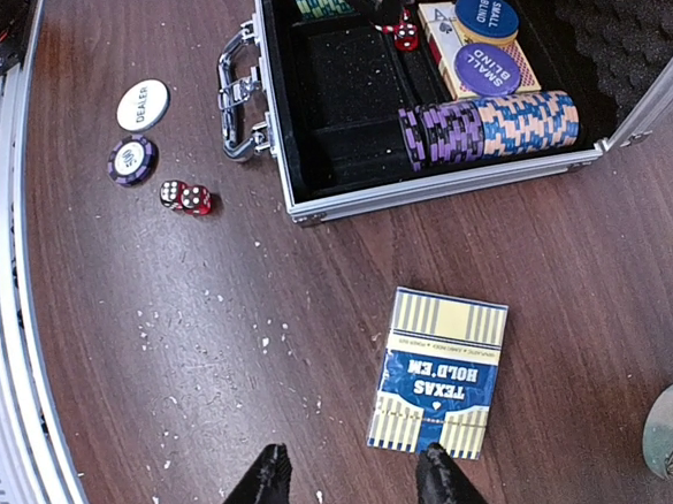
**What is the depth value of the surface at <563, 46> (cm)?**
21.5 cm

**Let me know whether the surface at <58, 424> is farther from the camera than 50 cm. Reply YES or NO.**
NO

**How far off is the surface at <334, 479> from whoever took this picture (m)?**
0.212 m

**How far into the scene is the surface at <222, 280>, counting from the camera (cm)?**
24.2 cm

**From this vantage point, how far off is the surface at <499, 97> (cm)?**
21.1 cm

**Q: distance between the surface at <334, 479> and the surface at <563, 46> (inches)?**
12.8 in

